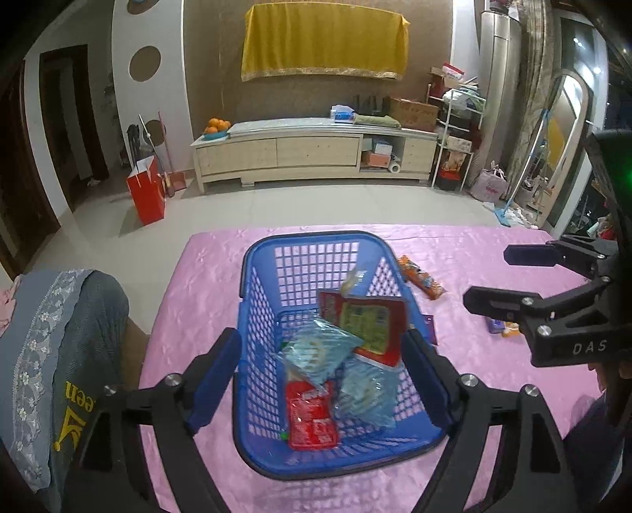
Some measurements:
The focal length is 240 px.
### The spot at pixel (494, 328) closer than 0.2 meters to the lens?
No.

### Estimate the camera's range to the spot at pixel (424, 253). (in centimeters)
Roughly 46.4 centimeters from the viewpoint.

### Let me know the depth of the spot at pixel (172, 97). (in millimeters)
Somewhere near 1194 millimeters.

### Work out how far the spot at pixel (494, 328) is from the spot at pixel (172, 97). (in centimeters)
approx 208.1 centimeters

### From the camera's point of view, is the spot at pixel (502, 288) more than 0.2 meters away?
Yes.

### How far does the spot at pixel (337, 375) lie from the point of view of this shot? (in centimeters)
About 25.6 centimeters from the camera.

